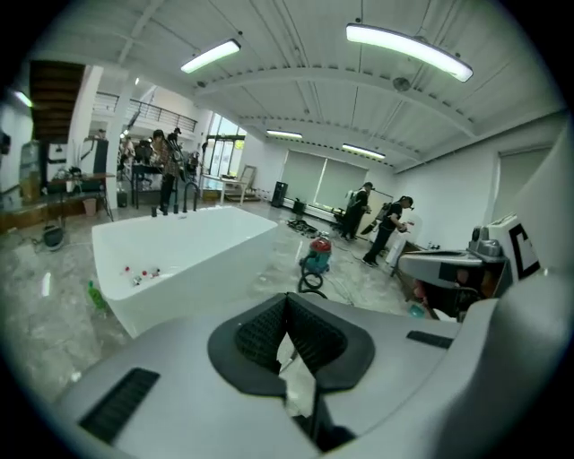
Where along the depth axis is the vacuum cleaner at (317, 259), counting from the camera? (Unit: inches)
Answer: 71.9 in
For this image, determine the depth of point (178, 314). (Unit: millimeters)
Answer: 558 mm
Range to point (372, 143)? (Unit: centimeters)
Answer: 292.7 cm
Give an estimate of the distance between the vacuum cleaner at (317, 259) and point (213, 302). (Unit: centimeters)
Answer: 136.3 cm
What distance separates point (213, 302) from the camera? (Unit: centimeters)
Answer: 85.1 cm
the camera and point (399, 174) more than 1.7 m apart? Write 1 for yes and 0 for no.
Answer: 1
